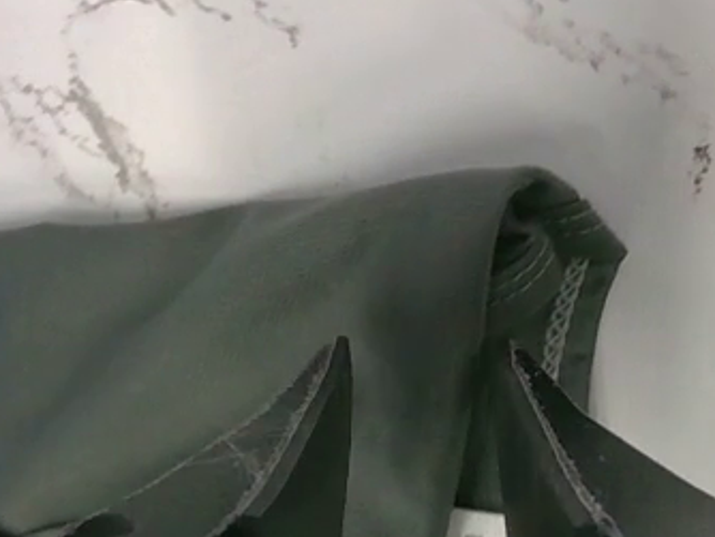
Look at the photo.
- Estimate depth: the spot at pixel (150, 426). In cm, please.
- Roughly 18 cm.
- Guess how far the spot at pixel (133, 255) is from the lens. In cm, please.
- The camera is 19 cm from the spot at pixel (133, 255).
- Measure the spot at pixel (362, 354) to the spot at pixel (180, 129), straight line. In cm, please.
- The distance is about 6 cm.
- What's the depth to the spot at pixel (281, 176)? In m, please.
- 0.18 m from the camera.
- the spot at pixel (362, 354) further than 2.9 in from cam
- Yes.
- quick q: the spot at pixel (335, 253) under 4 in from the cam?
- No.
